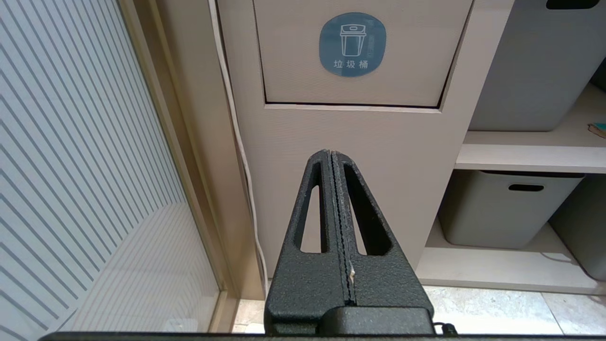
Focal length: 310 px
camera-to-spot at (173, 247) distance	521 millimetres
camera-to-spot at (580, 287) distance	836 millimetres
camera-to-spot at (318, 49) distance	479 millimetres
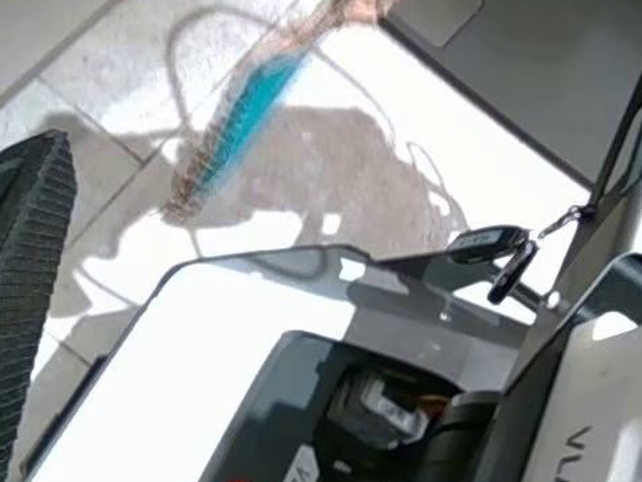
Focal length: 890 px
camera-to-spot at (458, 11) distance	1024 millimetres
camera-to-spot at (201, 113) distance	1006 millimetres
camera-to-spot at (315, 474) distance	620 millimetres
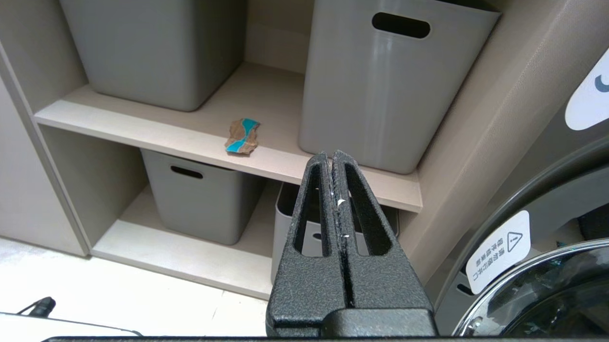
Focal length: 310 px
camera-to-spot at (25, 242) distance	856 millimetres
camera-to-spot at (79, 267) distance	828 millimetres
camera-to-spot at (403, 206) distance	547 millimetres
